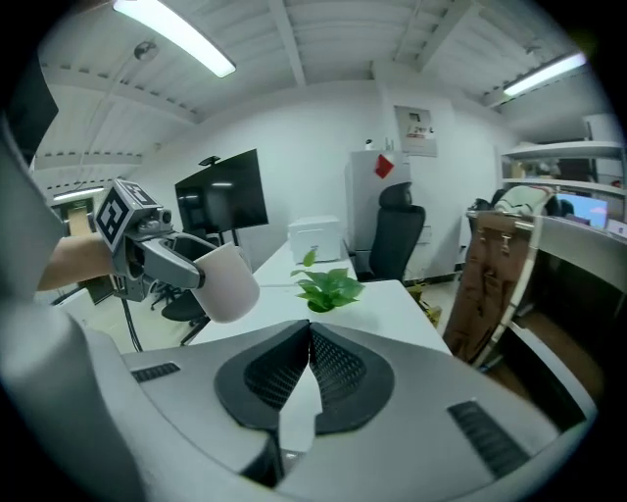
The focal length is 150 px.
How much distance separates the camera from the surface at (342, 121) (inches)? 54.4 inches
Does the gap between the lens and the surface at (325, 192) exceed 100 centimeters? yes
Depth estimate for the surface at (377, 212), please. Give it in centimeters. 113.5 centimeters
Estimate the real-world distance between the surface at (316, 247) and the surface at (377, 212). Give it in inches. 25.4 inches
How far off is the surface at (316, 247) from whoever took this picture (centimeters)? 88.1 centimeters
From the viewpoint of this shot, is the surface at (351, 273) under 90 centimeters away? yes
